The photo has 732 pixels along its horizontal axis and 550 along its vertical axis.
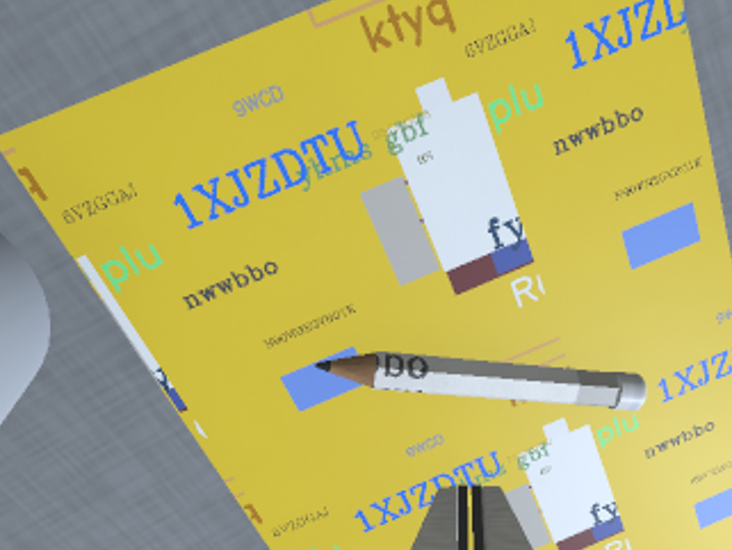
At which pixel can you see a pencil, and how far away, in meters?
(491, 379), 0.155 meters

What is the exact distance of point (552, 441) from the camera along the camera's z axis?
0.563 feet

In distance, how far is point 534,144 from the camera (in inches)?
5.91

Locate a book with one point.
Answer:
[445,229]

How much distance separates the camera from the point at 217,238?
0.155 m

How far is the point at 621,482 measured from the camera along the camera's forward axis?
17.6 centimetres

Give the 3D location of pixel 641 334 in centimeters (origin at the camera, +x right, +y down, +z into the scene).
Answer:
(8.1, 1.7, 16.4)

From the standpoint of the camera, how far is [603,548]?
0.600 ft

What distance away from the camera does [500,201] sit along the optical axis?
0.153 m

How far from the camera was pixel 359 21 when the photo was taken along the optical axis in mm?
143

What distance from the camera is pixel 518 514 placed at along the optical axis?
0.178 metres
